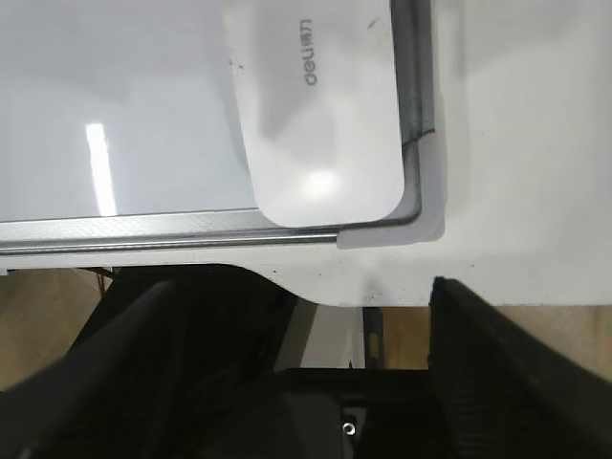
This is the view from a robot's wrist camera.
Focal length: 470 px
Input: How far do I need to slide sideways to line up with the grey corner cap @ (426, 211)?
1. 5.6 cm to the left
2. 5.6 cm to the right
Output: 2.
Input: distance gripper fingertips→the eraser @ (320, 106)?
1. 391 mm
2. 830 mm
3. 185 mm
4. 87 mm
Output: 4.
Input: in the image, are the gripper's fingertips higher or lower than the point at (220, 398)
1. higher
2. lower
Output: 1.
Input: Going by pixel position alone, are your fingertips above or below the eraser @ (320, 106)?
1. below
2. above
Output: 1.
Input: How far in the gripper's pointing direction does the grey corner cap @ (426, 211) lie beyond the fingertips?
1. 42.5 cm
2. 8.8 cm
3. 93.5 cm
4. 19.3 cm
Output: 2.
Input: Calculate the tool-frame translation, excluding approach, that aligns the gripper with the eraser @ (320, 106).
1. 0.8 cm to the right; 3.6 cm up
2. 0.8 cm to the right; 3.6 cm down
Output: 1.
